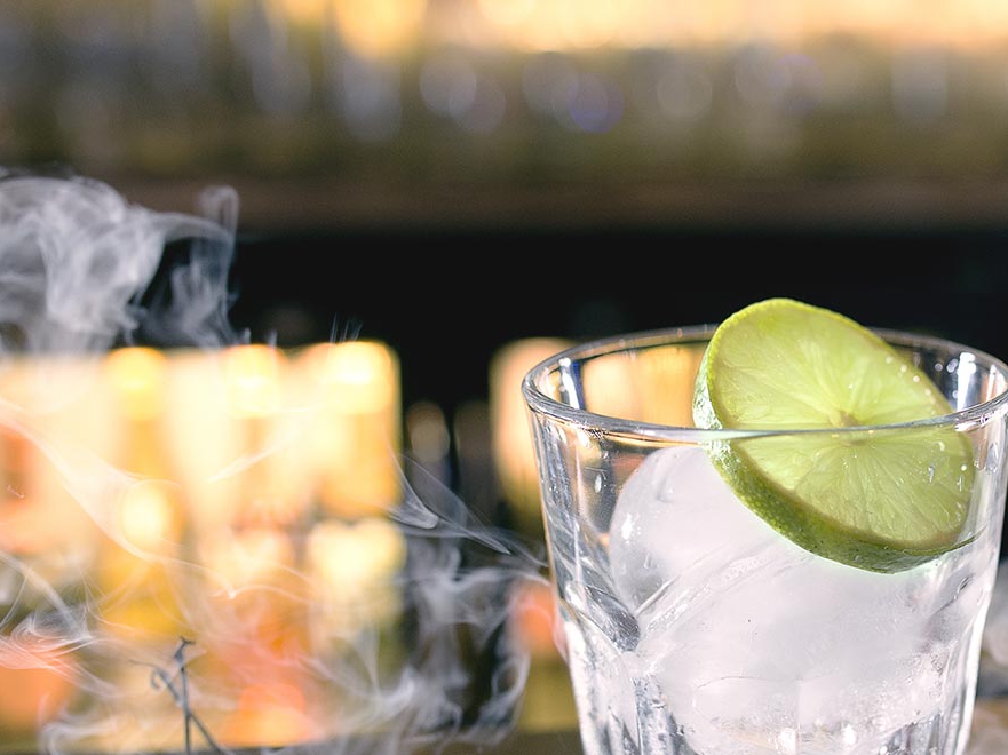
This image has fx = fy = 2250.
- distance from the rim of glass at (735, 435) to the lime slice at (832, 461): 0.6 in
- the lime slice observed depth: 13.7 in
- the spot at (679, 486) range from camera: 14.1 in
